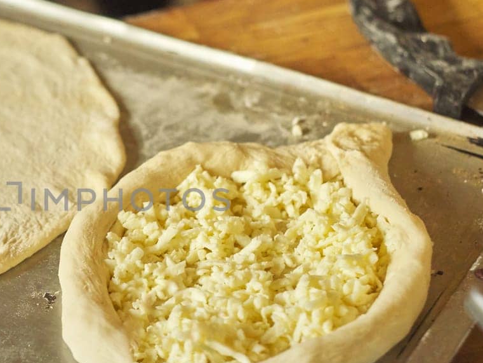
<question>Determine whether the grated cheese filling at <240, 273> is positioned farther from the camera than the black handle of scraper at <417, 44>.</question>
<answer>no</answer>
<question>Determine whether the boat-shaped khachapuri dough at <237, 285> is positioned farther from the camera than the spot at pixel <419, 89>.</question>
<answer>no</answer>
<question>Determine whether the spot at pixel <20, 138> is positioned farther from the camera than the spot at pixel <212, 308>.</question>
<answer>yes</answer>
<question>What distance is the spot at pixel <270, 196> from the camera at? Answer in a sentence.</question>
<answer>The distance between the lens and the spot at pixel <270, 196> is 68.9 cm.</answer>
<question>need distance the grated cheese filling at <240, 273> to the black handle of scraper at <417, 44>
Answer in a sentence.</question>
<answer>The 3D distance between the grated cheese filling at <240, 273> and the black handle of scraper at <417, 44> comes to 22.4 cm.</answer>
<question>Any idea how far the spot at pixel <20, 138> is from the spot at pixel <212, 308>? Answer in a sentence.</question>
<answer>Measured point to point, the spot at pixel <20, 138> and the spot at pixel <212, 308> are 19.4 cm apart.</answer>
